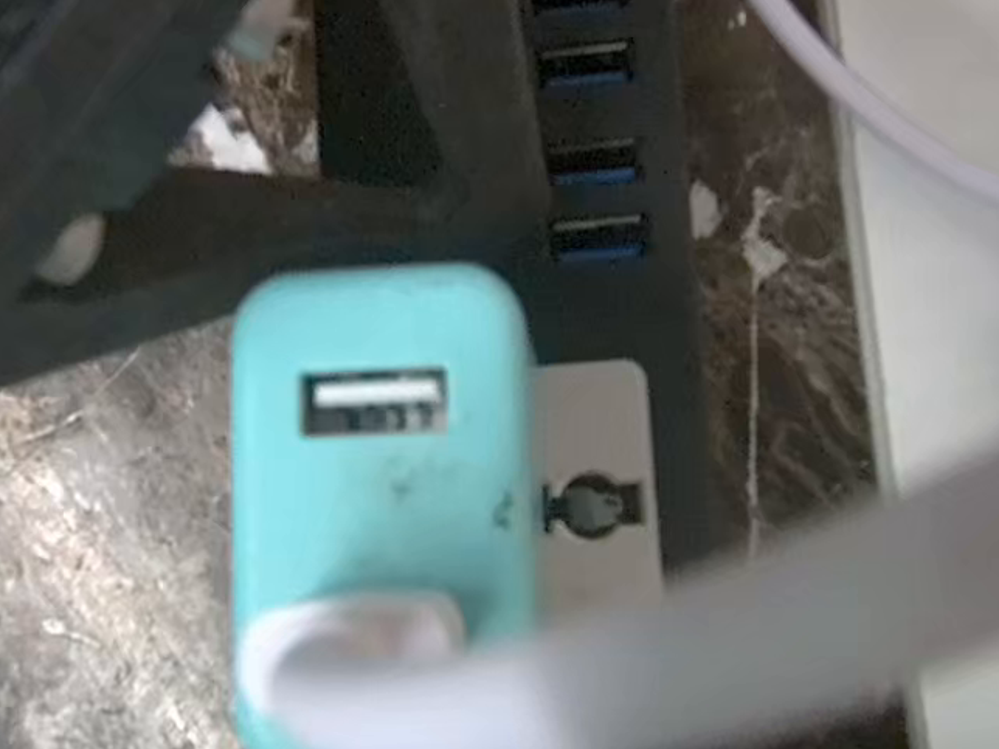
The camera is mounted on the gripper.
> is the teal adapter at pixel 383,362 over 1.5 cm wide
yes
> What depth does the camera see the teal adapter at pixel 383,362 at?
about 0.091 m
